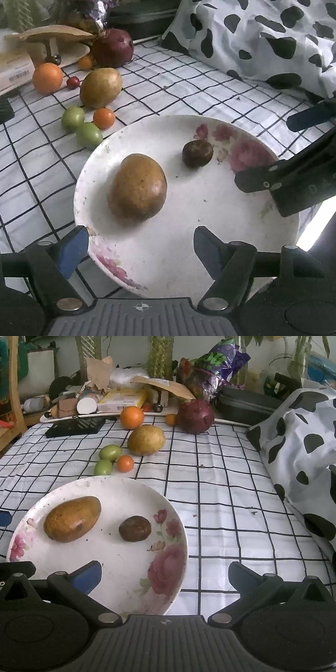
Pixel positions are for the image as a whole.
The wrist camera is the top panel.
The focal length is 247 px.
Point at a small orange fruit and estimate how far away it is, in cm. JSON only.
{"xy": [103, 118], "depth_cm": 30.1}
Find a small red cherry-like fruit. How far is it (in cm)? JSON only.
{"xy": [73, 82], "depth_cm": 37.6}
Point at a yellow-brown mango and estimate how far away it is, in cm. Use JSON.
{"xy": [101, 87], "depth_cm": 31.1}
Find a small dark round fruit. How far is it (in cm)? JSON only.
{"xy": [198, 153], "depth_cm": 24.3}
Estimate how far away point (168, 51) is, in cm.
46.4
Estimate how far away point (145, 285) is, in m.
0.17
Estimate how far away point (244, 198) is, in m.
0.23
